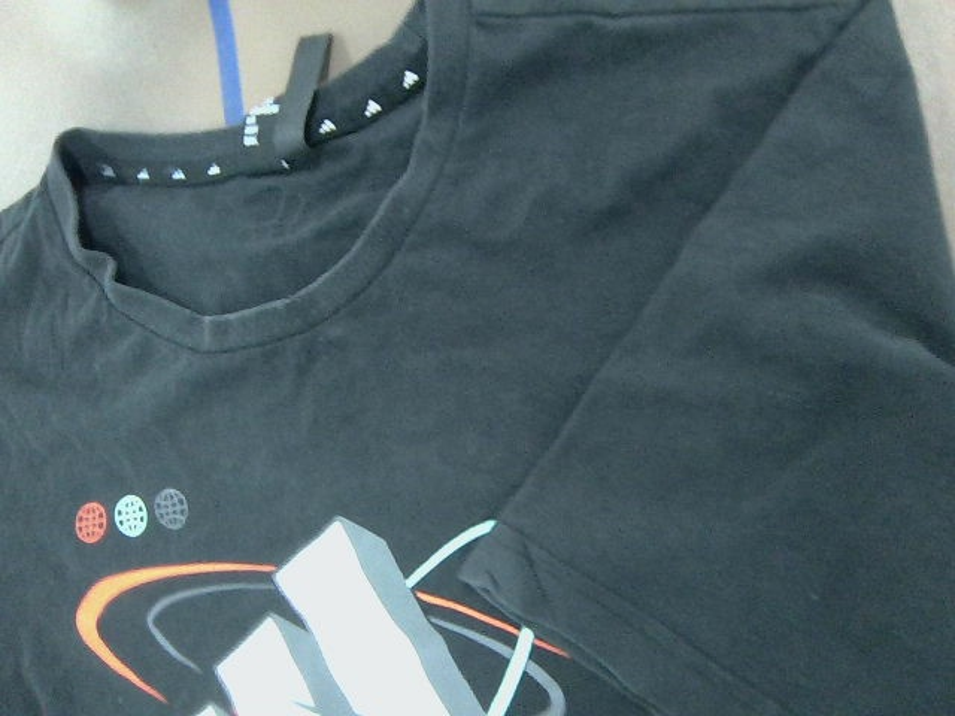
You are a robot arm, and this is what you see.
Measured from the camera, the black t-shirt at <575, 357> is 24.3 centimeters away.
